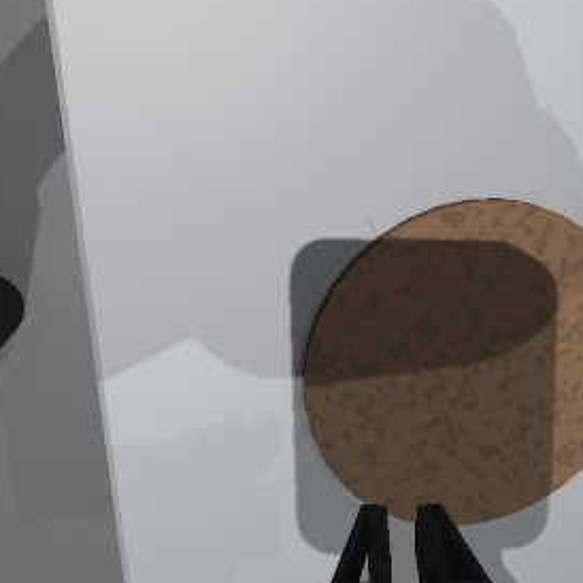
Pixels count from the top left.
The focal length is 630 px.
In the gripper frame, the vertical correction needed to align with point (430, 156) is 5.6 centimetres up.
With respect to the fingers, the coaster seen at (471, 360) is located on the right.
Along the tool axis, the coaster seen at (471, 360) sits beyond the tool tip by 6.3 centimetres.
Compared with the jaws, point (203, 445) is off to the left.
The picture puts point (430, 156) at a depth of 16.6 centimetres.
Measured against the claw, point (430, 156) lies right.
